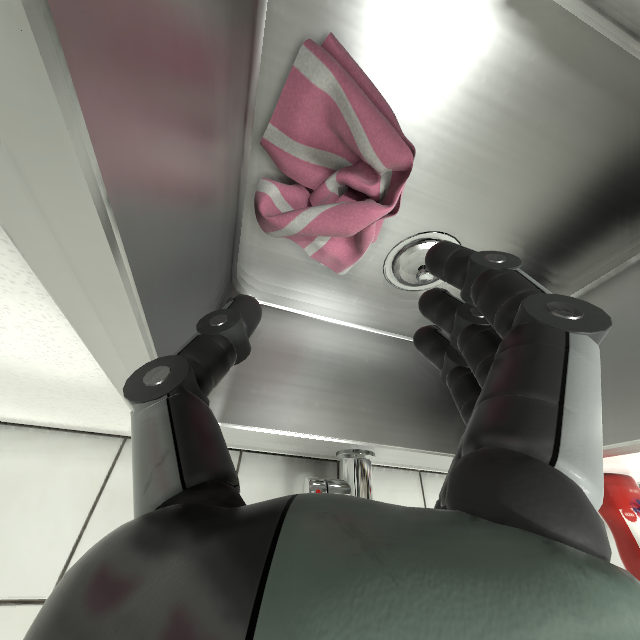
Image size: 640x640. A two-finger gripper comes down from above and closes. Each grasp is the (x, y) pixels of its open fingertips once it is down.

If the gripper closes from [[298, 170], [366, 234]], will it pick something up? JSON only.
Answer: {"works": true}

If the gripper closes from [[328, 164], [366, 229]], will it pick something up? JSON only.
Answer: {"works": true}

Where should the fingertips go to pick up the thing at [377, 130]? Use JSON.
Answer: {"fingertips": [[309, 244], [342, 166]]}

